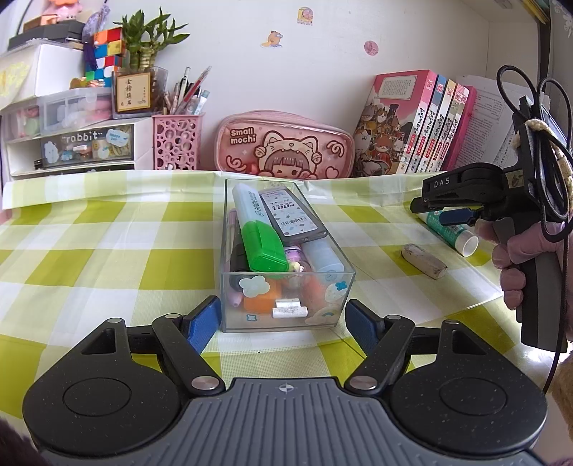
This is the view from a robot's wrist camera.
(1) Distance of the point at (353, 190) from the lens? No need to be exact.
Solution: 0.38 m
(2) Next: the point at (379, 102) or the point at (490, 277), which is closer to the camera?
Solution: the point at (490, 277)
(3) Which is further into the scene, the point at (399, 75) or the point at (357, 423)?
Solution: the point at (399, 75)
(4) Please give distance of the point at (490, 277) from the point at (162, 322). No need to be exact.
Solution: 0.31 m
